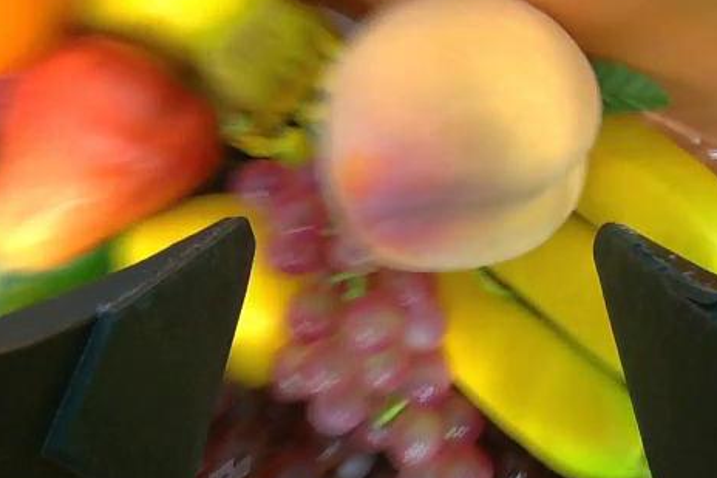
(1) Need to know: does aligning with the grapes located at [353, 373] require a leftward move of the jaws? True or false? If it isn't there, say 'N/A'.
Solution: true
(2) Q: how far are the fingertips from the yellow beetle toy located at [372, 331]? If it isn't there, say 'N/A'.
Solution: N/A
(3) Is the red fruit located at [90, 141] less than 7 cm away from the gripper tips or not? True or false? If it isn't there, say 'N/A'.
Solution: false
